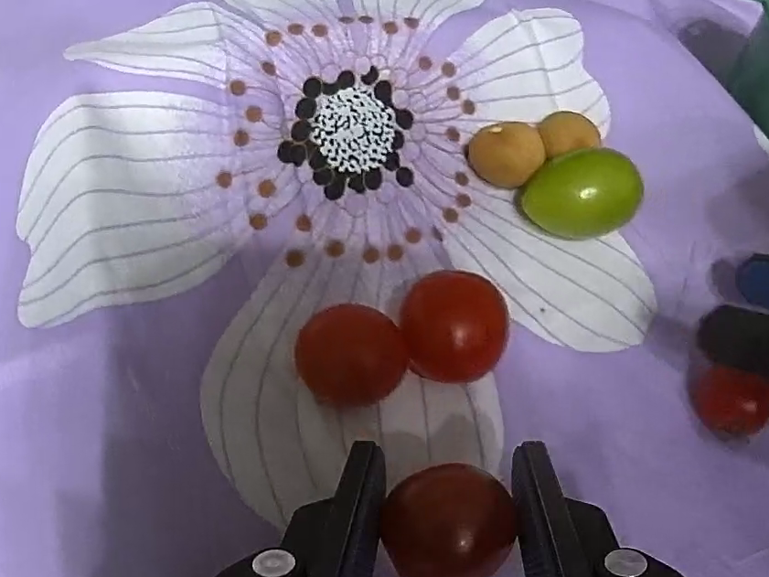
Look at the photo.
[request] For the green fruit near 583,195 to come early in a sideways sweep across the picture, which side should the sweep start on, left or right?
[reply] Right.
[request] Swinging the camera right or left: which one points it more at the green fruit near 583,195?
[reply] Right.
